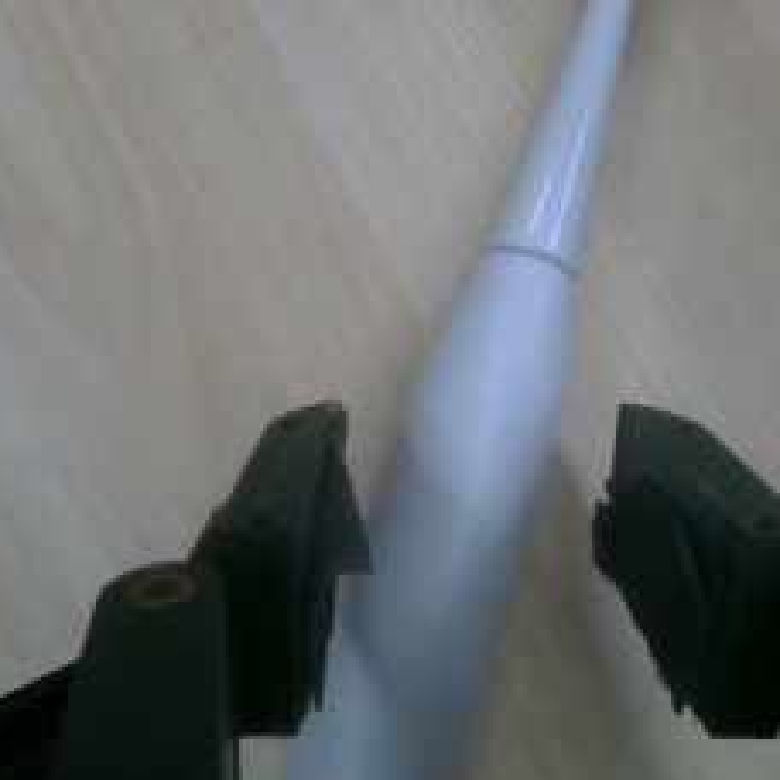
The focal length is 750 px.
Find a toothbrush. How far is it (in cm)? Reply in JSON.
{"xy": [378, 754], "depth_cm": 8.3}
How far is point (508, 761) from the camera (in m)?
0.120
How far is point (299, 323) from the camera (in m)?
0.131
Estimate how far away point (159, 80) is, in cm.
13.9
